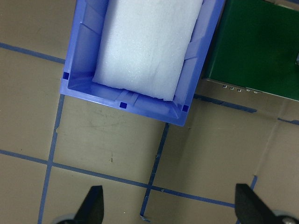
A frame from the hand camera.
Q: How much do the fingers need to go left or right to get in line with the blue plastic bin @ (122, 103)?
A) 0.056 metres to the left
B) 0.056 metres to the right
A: A) 0.056 metres to the left
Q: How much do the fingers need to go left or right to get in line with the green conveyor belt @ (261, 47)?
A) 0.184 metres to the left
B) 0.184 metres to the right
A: B) 0.184 metres to the right
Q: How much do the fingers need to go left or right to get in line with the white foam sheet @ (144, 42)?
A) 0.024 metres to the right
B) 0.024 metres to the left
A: B) 0.024 metres to the left
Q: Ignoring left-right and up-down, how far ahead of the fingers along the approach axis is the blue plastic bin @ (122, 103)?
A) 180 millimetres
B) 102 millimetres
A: A) 180 millimetres
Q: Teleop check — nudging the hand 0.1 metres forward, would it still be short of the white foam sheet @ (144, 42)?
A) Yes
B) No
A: A) Yes
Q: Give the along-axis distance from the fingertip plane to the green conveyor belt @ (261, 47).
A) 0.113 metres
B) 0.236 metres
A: B) 0.236 metres
